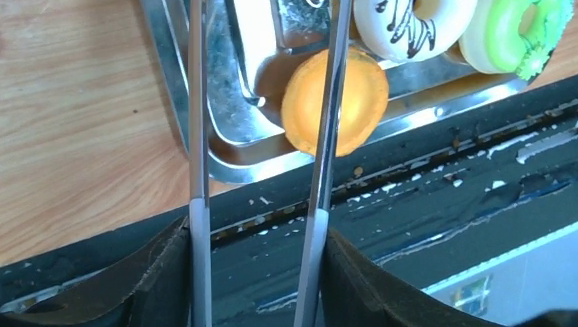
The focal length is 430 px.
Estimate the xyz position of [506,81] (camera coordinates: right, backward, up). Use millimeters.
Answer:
(146, -302, 55)

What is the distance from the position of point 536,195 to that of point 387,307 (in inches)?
14.30

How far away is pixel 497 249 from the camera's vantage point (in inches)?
15.59

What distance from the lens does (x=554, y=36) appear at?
27.1 cm

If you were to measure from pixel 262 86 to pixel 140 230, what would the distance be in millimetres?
120

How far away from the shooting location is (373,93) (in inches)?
9.51

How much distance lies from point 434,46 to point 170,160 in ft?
0.517

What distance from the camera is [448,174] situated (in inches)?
13.23

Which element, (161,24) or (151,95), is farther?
(151,95)

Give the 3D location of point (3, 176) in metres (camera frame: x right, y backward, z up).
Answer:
(-0.147, -0.210, -0.007)

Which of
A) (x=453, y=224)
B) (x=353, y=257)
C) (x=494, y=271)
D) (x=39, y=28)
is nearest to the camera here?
(x=353, y=257)

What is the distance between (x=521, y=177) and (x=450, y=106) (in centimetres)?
12.6

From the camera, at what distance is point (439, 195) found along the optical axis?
0.343m

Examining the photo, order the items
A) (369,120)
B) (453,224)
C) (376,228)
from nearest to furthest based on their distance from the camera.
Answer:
(369,120) < (376,228) < (453,224)

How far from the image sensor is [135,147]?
23.2 cm

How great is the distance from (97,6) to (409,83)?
0.189m

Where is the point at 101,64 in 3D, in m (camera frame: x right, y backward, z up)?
(-0.092, -0.207, 0.049)

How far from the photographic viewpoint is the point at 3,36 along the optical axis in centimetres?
18.6

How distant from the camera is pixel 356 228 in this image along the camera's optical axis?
0.324 m

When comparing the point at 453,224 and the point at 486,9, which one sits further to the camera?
the point at 453,224

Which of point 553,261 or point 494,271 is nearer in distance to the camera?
point 494,271

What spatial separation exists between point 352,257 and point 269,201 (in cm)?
19.7

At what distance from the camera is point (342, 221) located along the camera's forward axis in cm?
31.6
